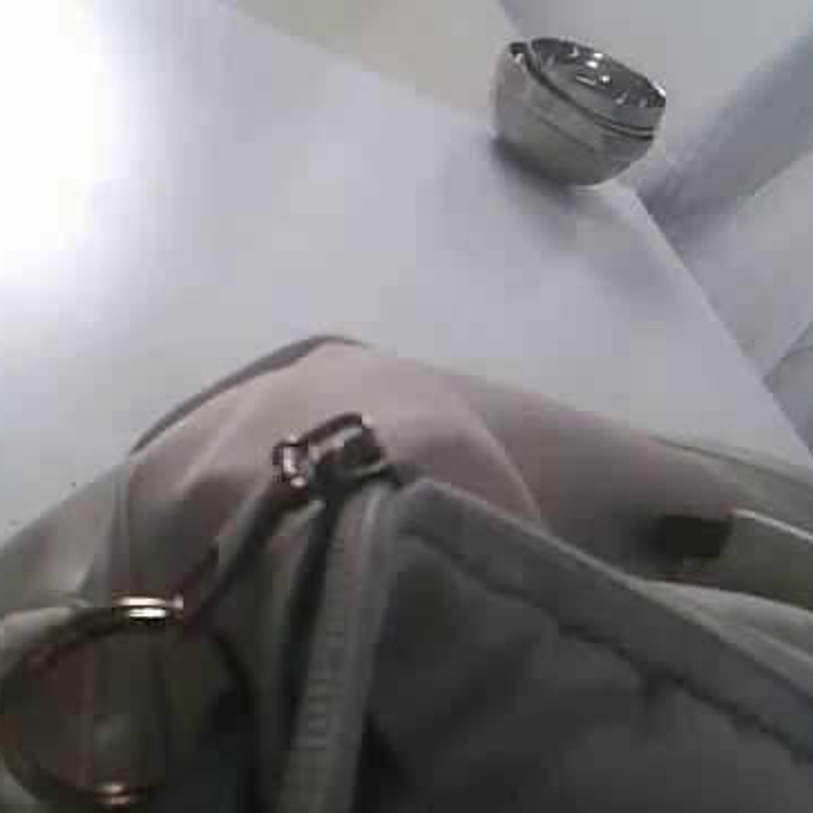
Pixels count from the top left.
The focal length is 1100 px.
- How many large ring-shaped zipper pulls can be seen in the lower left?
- There is one large ring in the lower left.
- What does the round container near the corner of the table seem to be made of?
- Shiny silver metal
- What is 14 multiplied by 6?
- 14 multiplied by 6 is 84.
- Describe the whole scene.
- A greyish-beige fabric item with a zipper fills the lower part of the view, lying on a white surface. Shiny silver bowl-shaped objects sit near the far corner, and a bright glare washes out the upper left.
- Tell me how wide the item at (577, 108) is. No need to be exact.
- approx. 147 millimetres
